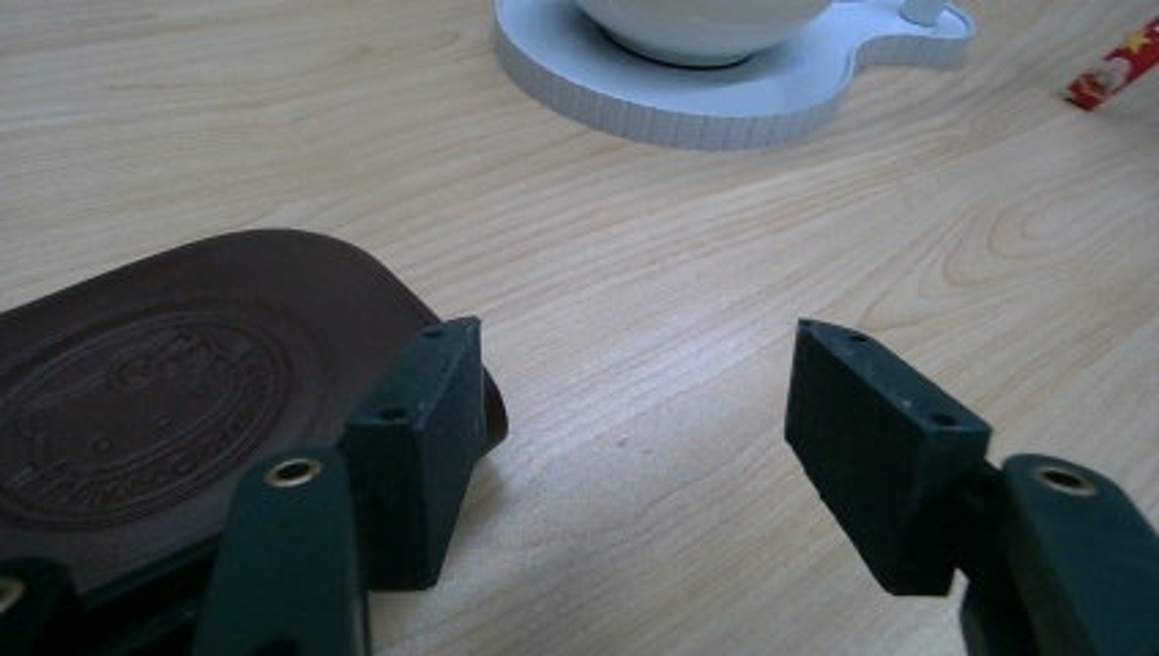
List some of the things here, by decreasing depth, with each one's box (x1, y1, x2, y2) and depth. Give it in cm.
1. red snack wrapper: [1069, 16, 1159, 109], 28.6 cm
2. light blue tray: [495, 0, 973, 150], 24.8 cm
3. dark brown leather case: [0, 230, 437, 593], 10.7 cm

